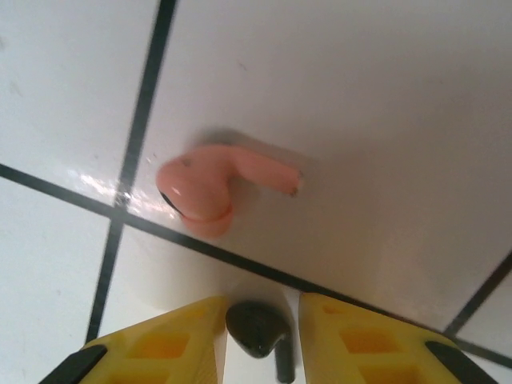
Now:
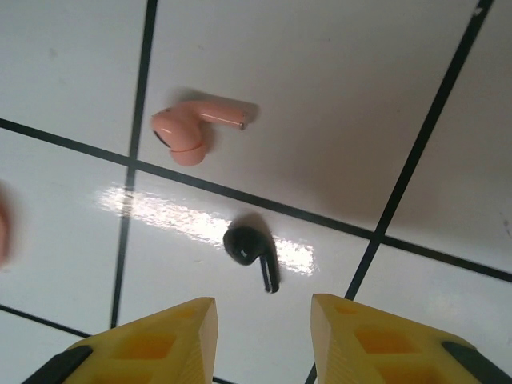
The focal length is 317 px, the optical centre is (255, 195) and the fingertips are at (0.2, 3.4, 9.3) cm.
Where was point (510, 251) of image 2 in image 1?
out of view
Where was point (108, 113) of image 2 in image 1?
[85, 143]
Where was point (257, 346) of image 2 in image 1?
out of view
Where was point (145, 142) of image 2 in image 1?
[139, 191]
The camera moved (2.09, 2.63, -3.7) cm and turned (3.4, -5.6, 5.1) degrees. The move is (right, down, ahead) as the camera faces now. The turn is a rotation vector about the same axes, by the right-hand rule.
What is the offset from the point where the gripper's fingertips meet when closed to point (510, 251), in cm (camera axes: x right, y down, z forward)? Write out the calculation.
Same point in image 1: out of view, so can't triangulate
Depth ≈ 11.4 cm
Right of the camera = (x − centre x) × depth / focal length = (510 − 255) × 11.4 / 317 = 9.2 cm
Down from the camera = (y − centre y) × depth / focal length = (251 − 195) × 11.4 / 317 = 2.0 cm
From the fingertips = (right, down, depth) − fingertips = (9.2, 2.0, 11.4) − (0.2, 3.4, 9.3) = (9.0, -1.4, 2.1) cm
Is that point where the fingertips would close? no
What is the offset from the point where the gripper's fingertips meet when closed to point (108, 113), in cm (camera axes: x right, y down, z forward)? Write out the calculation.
Same point in image 1: (85, 143)
Lens distortion: small
With the camera's turn undone = (85, 143) rotated by (-3.4, 5.6, -5.1) degrees = (121, 177)
Shift in y = 177 − 113 = 64 px
Pixels from centre = 177 − 195 = -18 px
Depth = (focal length × move down − pixels from centre × move ahead) / shift = (317 × 2.63 − (-18) × (-3.7)) / 64 = (833.71 − 66.6) / 64 = 767.11 / 64 = 12.0 cm
Right of the camera = (x − centre x) × depth / focal length = (108 − 255) × 12.0 / 317 = -5.6 cm
Down from the camera = (y − centre y) × depth / focal length = (113 − 195) × 12.0 / 317 = -3.1 cm
From the fingertips = (right, down, depth) − fingertips = (-5.6, -3.1, 12.0) − (0.2, 3.4, 9.3) = (-5.8, -6.5, 2.7) cm
Is that point where the fingertips would close? no
